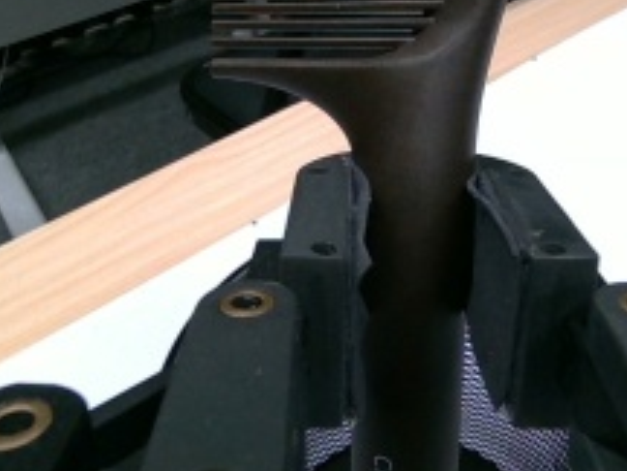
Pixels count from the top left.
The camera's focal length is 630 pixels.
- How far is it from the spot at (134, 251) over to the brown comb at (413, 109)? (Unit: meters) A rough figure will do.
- Around 0.25 m.
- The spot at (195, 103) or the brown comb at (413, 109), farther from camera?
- Looks like the spot at (195, 103).
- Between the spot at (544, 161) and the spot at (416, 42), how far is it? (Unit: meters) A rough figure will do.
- About 0.23 m, straight-line.
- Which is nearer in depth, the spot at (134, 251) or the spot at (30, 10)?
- Should be the spot at (134, 251).
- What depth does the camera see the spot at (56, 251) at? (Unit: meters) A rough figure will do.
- About 0.33 m from the camera.
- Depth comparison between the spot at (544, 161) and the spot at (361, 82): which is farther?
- The spot at (544, 161).
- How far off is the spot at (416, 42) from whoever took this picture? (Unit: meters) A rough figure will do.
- 0.09 m, roughly.
